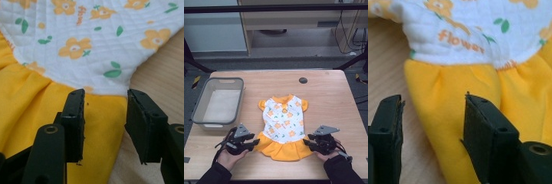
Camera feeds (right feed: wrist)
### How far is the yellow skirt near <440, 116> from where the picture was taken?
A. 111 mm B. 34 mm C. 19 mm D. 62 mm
A

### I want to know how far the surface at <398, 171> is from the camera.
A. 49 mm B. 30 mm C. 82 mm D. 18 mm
C

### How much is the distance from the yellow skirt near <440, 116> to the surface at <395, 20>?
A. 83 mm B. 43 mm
A

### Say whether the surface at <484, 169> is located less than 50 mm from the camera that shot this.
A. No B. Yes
A

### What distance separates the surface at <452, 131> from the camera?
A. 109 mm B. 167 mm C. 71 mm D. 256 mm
A

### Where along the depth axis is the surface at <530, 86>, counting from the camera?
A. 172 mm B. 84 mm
A

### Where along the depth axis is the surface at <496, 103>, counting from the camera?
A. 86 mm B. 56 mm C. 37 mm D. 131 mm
D

